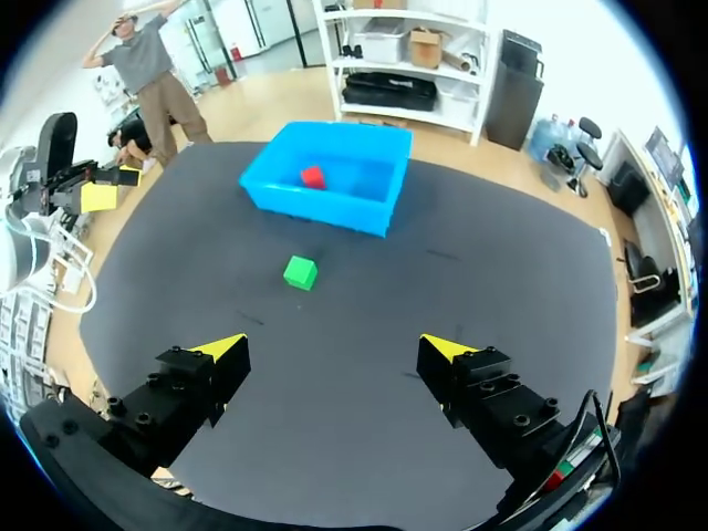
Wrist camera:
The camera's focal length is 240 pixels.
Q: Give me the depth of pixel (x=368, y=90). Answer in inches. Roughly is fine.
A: 56
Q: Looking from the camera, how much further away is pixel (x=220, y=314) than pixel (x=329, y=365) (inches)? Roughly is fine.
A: 2
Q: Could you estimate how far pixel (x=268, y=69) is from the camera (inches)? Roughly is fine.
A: 103
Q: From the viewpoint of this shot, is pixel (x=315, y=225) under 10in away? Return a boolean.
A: False
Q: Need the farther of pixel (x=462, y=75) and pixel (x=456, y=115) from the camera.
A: pixel (x=456, y=115)
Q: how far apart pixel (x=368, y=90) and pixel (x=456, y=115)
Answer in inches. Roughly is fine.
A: 26
